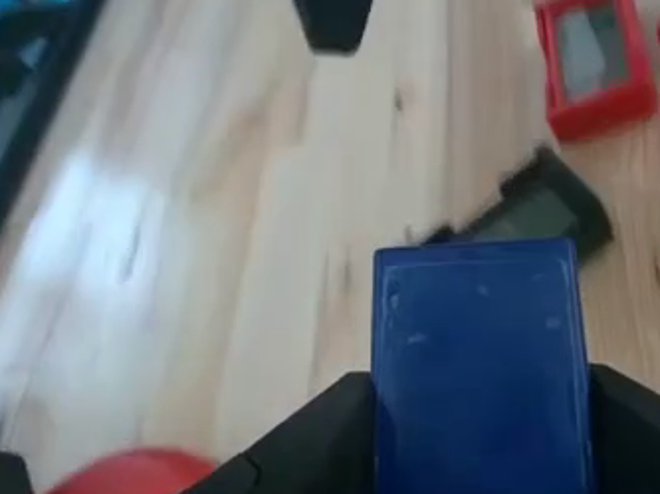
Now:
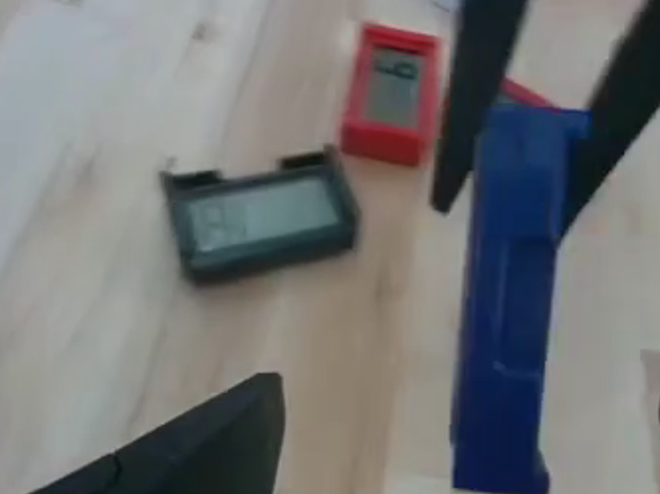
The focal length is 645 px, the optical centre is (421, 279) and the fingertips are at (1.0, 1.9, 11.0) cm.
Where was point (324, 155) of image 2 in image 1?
[539, 163]
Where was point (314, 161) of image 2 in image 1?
[532, 174]
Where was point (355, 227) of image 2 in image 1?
[606, 216]
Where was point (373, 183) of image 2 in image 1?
[606, 160]
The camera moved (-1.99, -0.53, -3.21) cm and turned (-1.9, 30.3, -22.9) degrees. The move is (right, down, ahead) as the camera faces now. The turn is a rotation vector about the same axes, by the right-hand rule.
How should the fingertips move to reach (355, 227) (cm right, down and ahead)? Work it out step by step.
In image 1: (606, 216)
Lens distortion: small
Without the rotation = (606, 216) rotated by (1.9, -30.3, 22.9) degrees = (280, 203)
Parallax in x = 280 − 355 = -75 px
Pixels from centre = 280 − 421 = -141 px
Depth = (focal length × move right − pixels from centre × move ahead) ÷ parallax = (645 × (-1.99) − (-141) × (-3.21)) ÷ (-75) = (-1283.55 − 452.61) ÷ (-75) = -1736.16 ÷ (-75) = 23.1 cm
Right of the camera = (x − centre x) × depth ÷ focal length = (355 − 421) × 23.1 ÷ 645 = -2.4 cm
Down from the camera = (y − centre y) × depth ÷ focal length = (227 − 279) × 23.1 ÷ 645 = -1.9 cm
From the fingertips = (right, down, depth) − fingertips = (-2.4, -1.9, 23.1) − (1.0, 1.9, 11.0) = (-3.4, -3.8, 12.1) cm
Between the fingers? no
